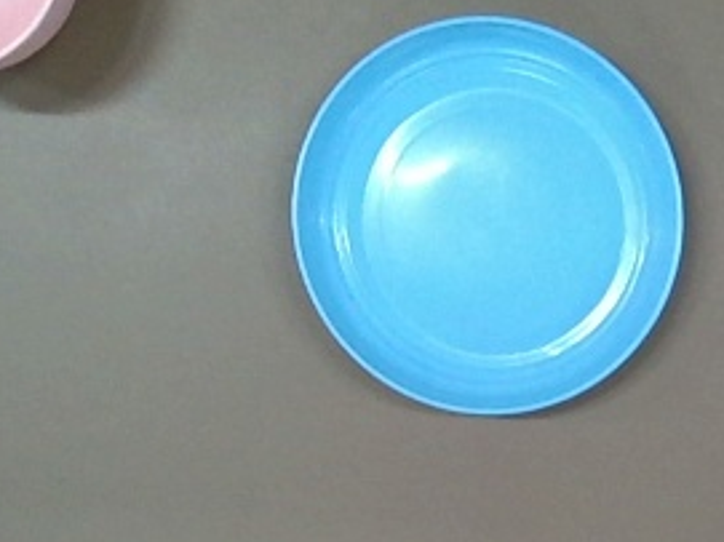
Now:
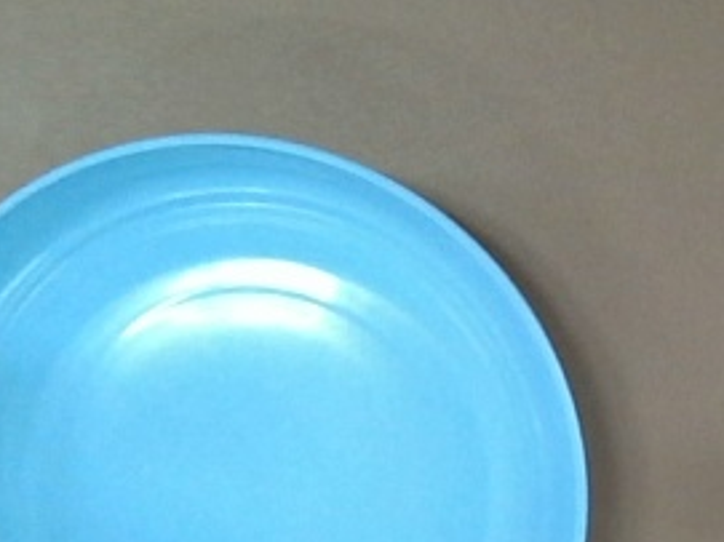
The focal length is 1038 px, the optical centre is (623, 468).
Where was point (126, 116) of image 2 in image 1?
[419, 10]
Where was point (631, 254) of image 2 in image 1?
[702, 84]
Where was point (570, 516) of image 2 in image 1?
[671, 229]
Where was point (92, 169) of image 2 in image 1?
[413, 36]
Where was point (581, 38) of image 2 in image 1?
out of view
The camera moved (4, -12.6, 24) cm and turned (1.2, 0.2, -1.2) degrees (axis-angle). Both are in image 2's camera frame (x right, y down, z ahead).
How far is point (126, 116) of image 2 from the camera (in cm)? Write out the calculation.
Same point in image 1: (419, 10)
Lens distortion: small
Corrected for the turn = (419, 10) rotated by (-1.2, -0.2, 1.2) degrees = (426, 31)
Disparity in x = 426 - 126 = 300 px
Pixels from centre = 426 - 623 = -197 px
Depth = (focal length × move right - pixels from centre × move ahead) / disparity = (1038 × 4 - (-197) × 24) / 300 = (4152 - (-4728)) / 300 = 8880 / 300 = 29.6 cm
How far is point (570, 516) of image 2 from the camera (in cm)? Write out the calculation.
Same point in image 1: (671, 229)
Lens distortion: small
Corrected for the turn = (671, 229) rotated by (-1.2, -0.2, 1.2) degrees = (672, 253)
Disparity in y = 253 - 516 = -263 px
Pixels from centre = 253 - 468 = -215 px
Depth = (focal length × move down - pixels from centre × move ahead) / disparity = (1038 × (-12.6) - (-215) × 24) / (-263) = (-13078.8 - (-5160)) / (-263) = -7918.8 / (-263) = 30.1 cm
